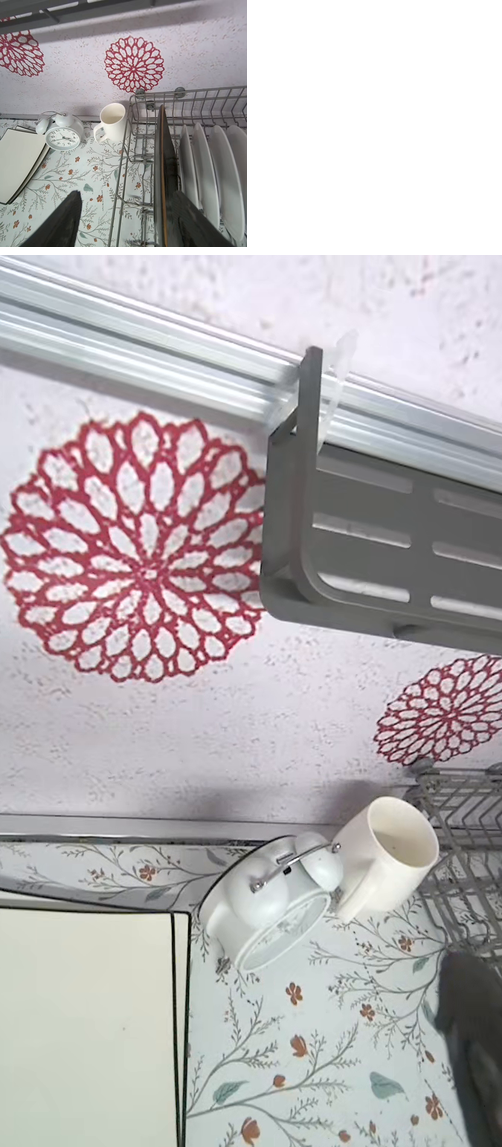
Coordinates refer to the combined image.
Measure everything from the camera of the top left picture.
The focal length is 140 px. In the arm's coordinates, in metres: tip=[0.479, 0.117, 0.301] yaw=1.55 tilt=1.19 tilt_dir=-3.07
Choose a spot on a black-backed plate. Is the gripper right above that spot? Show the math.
Black-backed plate: pixel (163, 149)
Going straight down, the gripper lands at: (155, 234)
Error right in the image ~ 0.035 m
Error up in the image ~ 0.077 m
Image right, in the arm's axes = (cos(yaw), sin(yaw)) = (cos(1.55), sin(1.55)) = (0.021, 1.000)
Image up, in the arm's axes = (-sin(yaw), cos(yaw)) = (-1.000, 0.021)
Move = error right * image right + error up * image up = 0.035 * (0.021, 1.000) + 0.077 * (-1.000, 0.021) = (-0.076, 0.037) m
New position = tip + move = (0.479, 0.117) + (-0.076, 0.037) = (0.403, 0.154) m
Length of the move = sqrt((-0.076)**2 + 0.037**2) = 0.085 m
Lined up (within 0.02 m)? 0.085 >= 0.02, so no
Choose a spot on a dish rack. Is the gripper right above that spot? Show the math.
Dish rack: pixel (197, 92)
Going straight down, the gripper lands at: (155, 234)
Error right in the image ~ 0.173 m
Error up in the image ~ 0.311 m
Image right, in the arm's axes = (cos(yaw), sin(yaw)) = (cos(1.55), sin(1.55)) = (0.021, 1.000)
Image up, in the arm's axes = (-sin(yaw), cos(yaw)) = (-1.000, 0.021)
Move = error right * image right + error up * image up = 0.173 * (0.021, 1.000) + 0.311 * (-1.000, 0.021) = (-0.307, 0.180) m
New position = tip + move = (0.479, 0.117) + (-0.307, 0.180) = (0.172, 0.297) m
Length of the move = sqrt((-0.307)**2 + 0.180**2) = 0.356 m
Lined up (within 0.02 m)? 0.356 >= 0.02, so no
